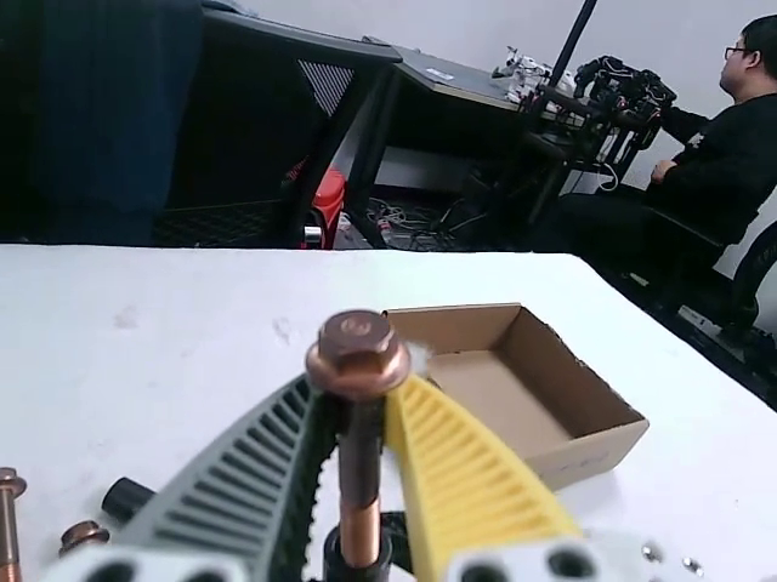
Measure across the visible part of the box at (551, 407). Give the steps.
Real size ≈ 16.6 cm
Edge pixels: (440, 307), (614, 465)
Apparent size = √((614 - 440)² + (465 - 307)²) = 235 px
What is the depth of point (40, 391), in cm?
29.6
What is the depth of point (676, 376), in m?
0.556
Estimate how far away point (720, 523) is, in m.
0.394
